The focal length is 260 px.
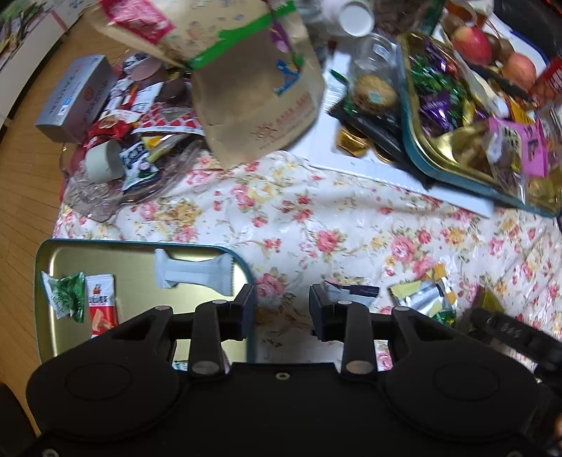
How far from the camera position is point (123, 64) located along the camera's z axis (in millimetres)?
296

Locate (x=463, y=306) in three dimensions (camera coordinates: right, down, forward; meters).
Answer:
(0.193, 0.082, 0.226)

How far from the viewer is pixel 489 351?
52 millimetres

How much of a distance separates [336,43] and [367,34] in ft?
0.185

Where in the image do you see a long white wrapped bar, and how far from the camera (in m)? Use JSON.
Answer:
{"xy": [197, 272], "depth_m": 0.231}

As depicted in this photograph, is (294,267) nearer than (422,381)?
No

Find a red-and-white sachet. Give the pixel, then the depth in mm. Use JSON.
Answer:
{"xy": [102, 302], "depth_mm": 234}

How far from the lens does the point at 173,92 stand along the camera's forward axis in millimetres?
261

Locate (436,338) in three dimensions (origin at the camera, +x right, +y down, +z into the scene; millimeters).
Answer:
(51, 36, 72)

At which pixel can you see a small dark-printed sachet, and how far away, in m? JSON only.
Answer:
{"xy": [351, 290], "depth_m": 0.221}

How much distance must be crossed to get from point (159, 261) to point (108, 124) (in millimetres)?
173

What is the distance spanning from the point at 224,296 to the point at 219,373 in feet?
0.617

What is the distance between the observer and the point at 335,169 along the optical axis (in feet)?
0.817

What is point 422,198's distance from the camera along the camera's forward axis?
0.235 m

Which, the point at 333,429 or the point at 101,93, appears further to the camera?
the point at 101,93

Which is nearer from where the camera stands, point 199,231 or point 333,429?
point 333,429

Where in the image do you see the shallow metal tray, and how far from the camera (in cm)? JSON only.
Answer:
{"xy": [63, 260], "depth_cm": 25.2}

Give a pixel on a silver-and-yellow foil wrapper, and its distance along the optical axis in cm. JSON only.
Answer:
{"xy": [423, 299], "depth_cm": 21.6}

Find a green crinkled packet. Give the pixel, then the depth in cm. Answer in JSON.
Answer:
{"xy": [69, 295], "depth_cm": 23.1}

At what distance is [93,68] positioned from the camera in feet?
0.752

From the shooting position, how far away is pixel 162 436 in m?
0.036

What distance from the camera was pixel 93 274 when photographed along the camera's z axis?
0.815 ft

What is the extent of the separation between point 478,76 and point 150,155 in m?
0.374
